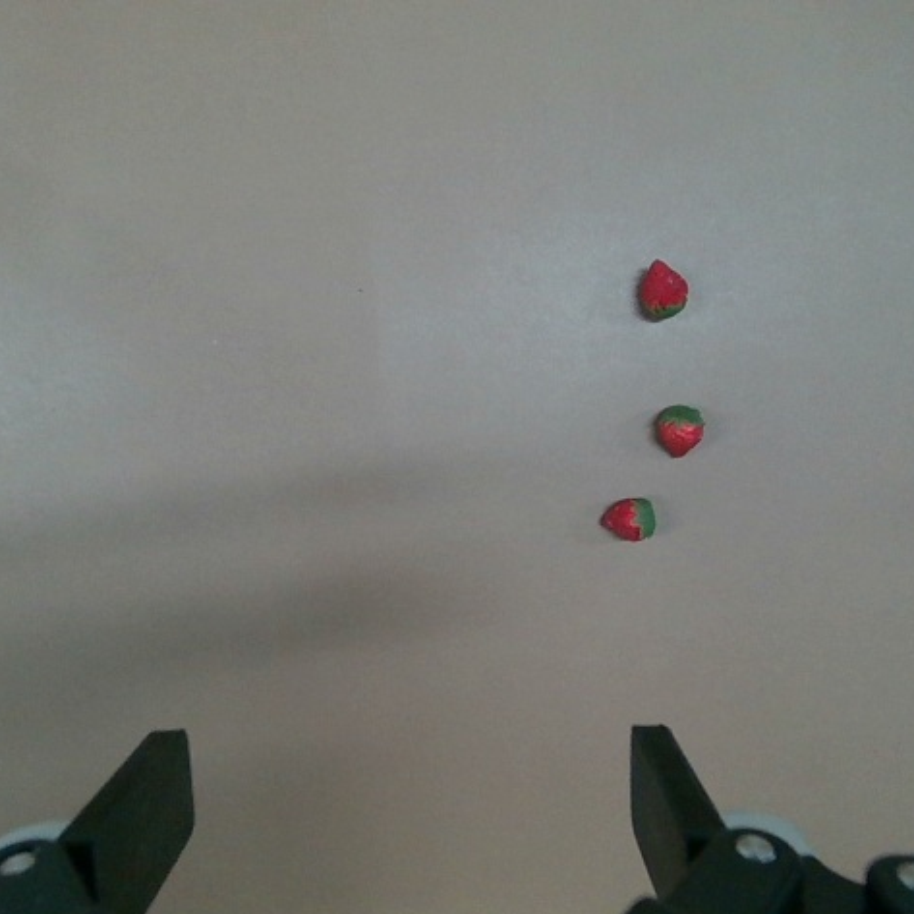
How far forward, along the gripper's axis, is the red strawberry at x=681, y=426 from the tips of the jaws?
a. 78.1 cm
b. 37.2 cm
b
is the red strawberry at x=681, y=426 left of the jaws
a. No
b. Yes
a
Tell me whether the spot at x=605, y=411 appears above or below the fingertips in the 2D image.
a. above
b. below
a
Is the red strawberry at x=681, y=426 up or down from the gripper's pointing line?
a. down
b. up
b
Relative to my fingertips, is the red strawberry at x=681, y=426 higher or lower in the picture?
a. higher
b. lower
a
